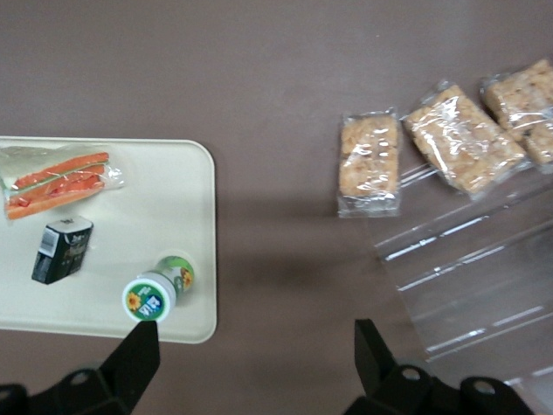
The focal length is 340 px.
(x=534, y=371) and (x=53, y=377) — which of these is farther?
(x=53, y=377)

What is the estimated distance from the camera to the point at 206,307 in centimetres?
44.6

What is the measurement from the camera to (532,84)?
336mm

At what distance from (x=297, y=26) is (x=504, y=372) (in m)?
0.50

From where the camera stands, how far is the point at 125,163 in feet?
1.39

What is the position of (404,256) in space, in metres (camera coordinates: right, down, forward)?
(0.156, 0.060, 0.409)

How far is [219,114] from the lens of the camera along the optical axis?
40.4 centimetres

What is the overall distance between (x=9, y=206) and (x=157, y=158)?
0.515 ft

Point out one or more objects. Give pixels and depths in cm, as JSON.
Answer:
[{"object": "tray", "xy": [194, 217], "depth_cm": 42.7}]

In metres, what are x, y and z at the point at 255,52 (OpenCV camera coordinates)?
(-0.024, -0.178, 0.387)

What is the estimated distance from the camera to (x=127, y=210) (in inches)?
17.13

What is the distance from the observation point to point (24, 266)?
1.528 ft

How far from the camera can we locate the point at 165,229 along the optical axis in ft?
1.43

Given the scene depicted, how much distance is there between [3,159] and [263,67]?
303 millimetres

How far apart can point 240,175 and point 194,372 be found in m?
0.29

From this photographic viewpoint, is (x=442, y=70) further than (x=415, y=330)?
No

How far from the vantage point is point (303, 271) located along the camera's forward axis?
427mm

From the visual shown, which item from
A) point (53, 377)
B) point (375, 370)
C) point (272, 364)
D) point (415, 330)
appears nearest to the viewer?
point (375, 370)
